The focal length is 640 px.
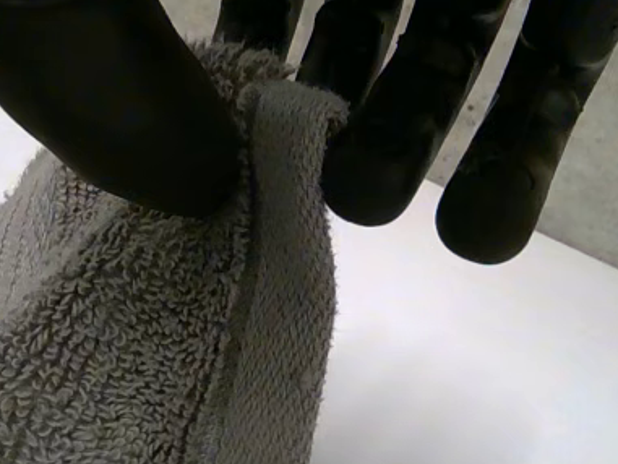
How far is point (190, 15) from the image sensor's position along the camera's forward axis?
0.715m

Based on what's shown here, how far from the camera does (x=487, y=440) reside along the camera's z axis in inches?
11.36

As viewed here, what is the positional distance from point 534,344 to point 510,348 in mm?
22

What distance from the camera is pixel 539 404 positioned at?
326mm

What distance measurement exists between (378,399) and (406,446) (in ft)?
0.097

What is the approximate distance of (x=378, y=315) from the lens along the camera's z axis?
363 millimetres

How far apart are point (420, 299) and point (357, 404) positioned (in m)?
0.123

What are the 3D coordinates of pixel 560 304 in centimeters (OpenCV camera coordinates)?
(17.4, 5.1, 44.8)

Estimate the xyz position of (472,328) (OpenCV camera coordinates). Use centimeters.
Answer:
(9.7, 5.8, 38.2)

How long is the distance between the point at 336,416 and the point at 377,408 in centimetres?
2.3

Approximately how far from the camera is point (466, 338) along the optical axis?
0.367m

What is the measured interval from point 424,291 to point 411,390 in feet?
0.353

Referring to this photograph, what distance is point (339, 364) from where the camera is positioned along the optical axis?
0.313m

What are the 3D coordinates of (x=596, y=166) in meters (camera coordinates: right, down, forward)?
(0.244, -0.055, 0.556)

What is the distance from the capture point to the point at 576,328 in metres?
0.419

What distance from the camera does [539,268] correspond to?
0.498 meters

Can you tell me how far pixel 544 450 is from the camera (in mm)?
293
